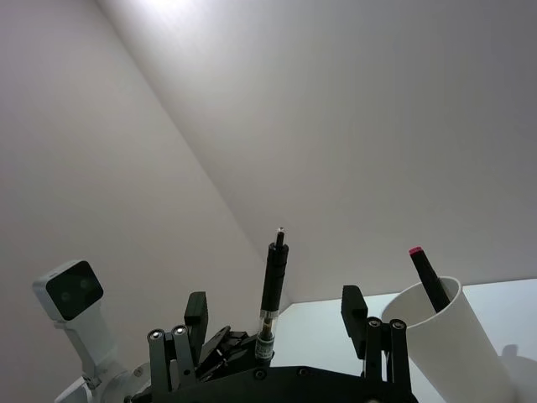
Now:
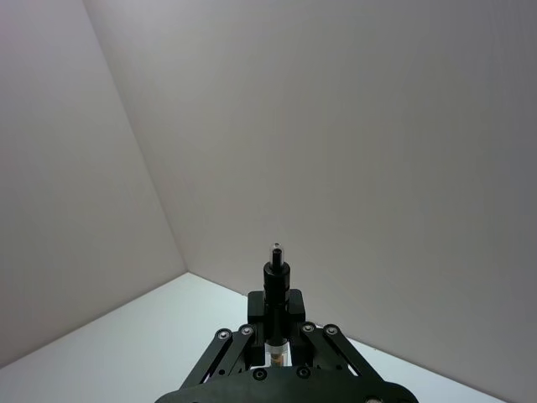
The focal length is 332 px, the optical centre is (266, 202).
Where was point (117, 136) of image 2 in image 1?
[211, 203]
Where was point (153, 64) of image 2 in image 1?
[232, 139]
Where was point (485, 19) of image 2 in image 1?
[449, 33]
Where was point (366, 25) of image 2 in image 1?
[381, 60]
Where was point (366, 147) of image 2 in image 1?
[407, 133]
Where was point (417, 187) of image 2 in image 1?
[451, 144]
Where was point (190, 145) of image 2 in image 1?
[273, 188]
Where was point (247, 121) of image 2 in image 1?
[316, 151]
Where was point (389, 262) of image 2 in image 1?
[454, 208]
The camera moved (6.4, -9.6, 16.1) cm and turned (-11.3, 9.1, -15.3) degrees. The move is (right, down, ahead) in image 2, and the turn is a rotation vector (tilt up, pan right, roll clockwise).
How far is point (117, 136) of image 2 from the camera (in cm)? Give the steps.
In image 1: (211, 203)
Lens distortion: small
Without the rotation = (211, 203) rotated by (11.3, -9.1, 15.3) degrees = (164, 113)
Shift in x = 164 - 117 = 47 px
Pixels from centre = 164 - 266 = -102 px
Depth = (focal length × move right - pixels from centre × move ahead) / shift = (332 × 6.4 - (-102) × 16.1) / 47 = (2124.8 - (-1642.2)) / 47 = 3767 / 47 = 80.1 cm
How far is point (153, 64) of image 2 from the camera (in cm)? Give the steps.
In image 1: (232, 139)
Lens distortion: small
Without the rotation = (232, 139) rotated by (11.3, -9.1, 15.3) degrees = (203, 51)
Shift in x = 203 - 153 = 50 px
Pixels from centre = 203 - 266 = -63 px
Depth = (focal length × move right - pixels from centre × move ahead) / shift = (332 × 6.4 - (-63) × 16.1) / 50 = (2124.8 - (-1014.3)) / 50 = 3139.1 / 50 = 62.8 cm
